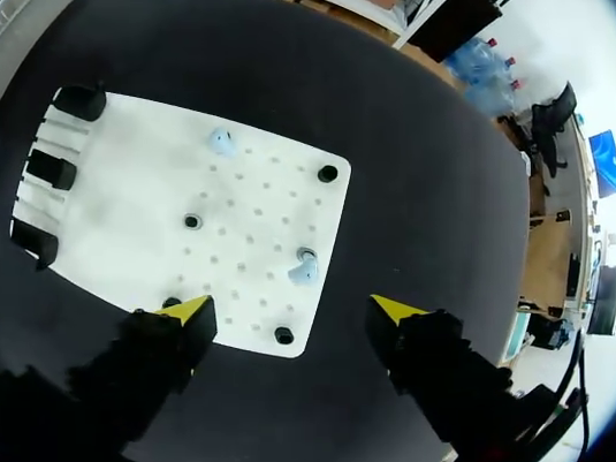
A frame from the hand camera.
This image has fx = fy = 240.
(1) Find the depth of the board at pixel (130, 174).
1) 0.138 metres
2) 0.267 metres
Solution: 1
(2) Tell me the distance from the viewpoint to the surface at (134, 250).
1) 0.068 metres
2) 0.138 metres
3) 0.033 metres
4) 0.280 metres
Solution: 2
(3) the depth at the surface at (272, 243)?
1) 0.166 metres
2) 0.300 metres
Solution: 1
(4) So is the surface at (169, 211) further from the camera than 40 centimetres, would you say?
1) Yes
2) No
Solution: 2
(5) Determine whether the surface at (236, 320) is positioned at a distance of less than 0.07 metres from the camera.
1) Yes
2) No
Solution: 2
